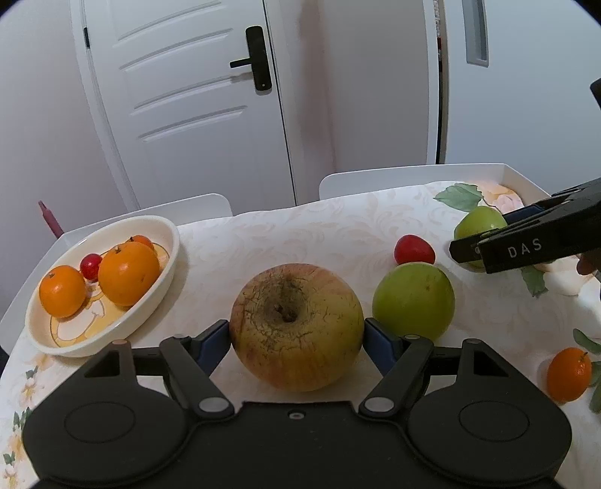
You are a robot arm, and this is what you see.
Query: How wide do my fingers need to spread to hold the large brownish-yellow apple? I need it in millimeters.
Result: 66 mm.
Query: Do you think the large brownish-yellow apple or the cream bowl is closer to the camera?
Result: The large brownish-yellow apple.
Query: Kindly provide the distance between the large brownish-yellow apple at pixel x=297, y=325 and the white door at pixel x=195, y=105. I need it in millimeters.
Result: 1124 mm.
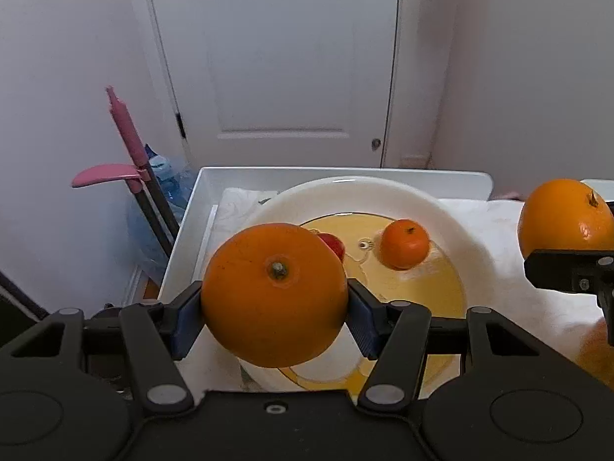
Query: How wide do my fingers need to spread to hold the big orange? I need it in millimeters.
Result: 51 mm.
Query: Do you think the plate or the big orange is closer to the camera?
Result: The big orange.
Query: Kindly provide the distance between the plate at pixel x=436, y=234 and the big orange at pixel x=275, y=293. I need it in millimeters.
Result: 210 mm.
